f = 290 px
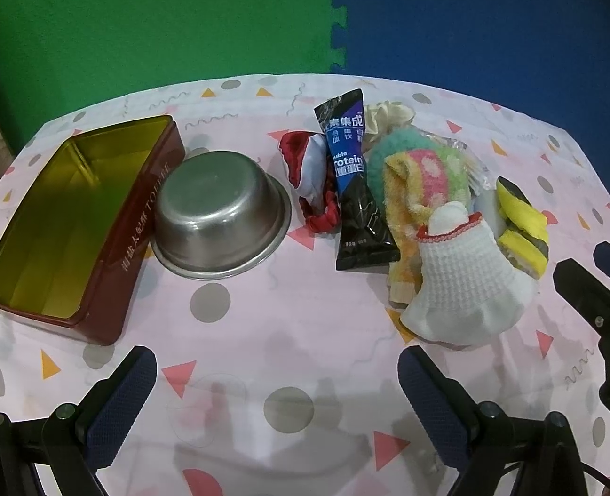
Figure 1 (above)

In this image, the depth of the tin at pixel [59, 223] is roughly 10 in.
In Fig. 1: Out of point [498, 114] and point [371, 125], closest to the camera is point [371, 125].
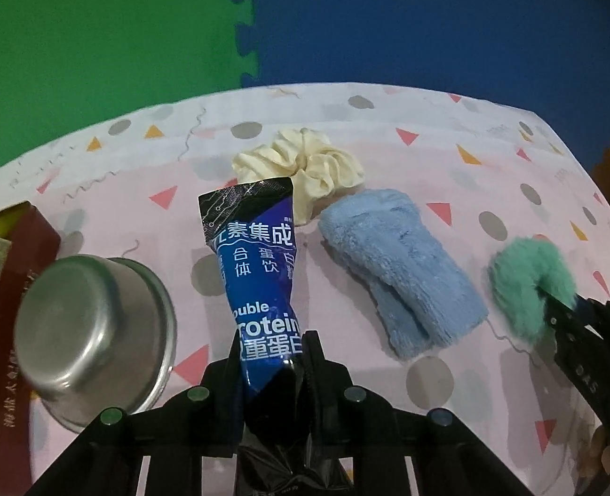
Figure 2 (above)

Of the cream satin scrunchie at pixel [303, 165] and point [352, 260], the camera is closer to point [352, 260].
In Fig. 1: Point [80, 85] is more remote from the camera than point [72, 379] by 9 in.
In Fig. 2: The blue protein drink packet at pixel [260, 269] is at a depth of 4 in.
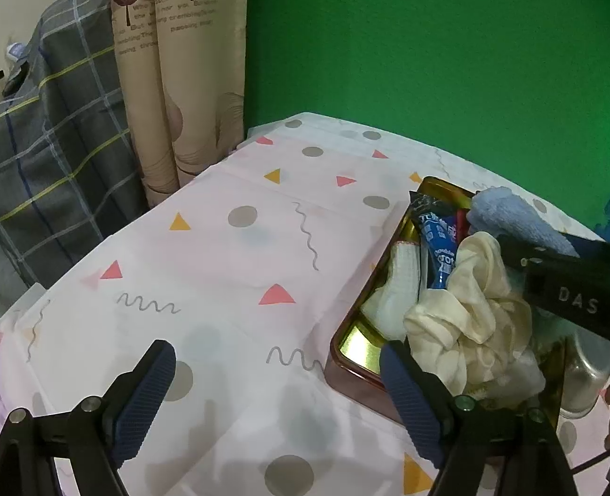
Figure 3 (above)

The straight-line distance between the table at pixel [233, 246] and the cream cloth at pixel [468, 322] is 9 in.
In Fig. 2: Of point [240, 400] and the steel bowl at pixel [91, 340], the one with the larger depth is the steel bowl at pixel [91, 340].
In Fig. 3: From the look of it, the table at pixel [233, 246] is 11 in from the camera.
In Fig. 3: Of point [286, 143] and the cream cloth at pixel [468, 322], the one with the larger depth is point [286, 143].
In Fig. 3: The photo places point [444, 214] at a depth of 9 in.
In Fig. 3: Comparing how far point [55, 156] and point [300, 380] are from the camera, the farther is point [55, 156].
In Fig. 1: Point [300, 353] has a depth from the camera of 7 in.
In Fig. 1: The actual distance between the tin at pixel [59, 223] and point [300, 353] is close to 12 in.
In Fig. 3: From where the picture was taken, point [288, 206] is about 13 in away.
